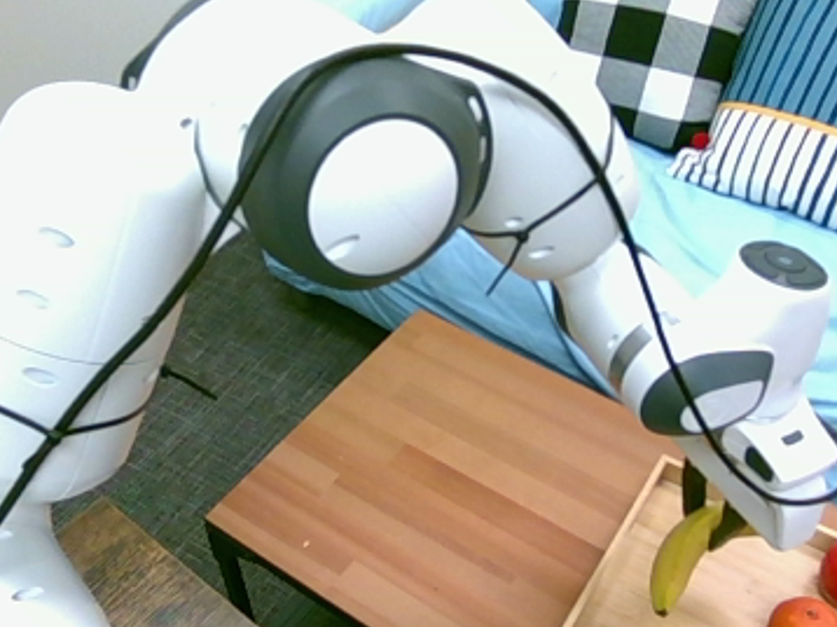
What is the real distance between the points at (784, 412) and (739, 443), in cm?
4.4
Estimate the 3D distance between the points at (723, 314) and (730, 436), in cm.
13.9
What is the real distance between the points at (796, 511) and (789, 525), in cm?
1.5
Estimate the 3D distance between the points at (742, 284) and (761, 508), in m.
0.231
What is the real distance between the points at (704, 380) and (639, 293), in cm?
9.5
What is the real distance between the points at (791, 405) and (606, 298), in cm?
18.3
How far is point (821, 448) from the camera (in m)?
0.792
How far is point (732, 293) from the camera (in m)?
0.723
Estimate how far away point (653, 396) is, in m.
0.722
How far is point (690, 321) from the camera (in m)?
0.727
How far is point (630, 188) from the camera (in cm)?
54.9
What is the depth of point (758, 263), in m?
0.725
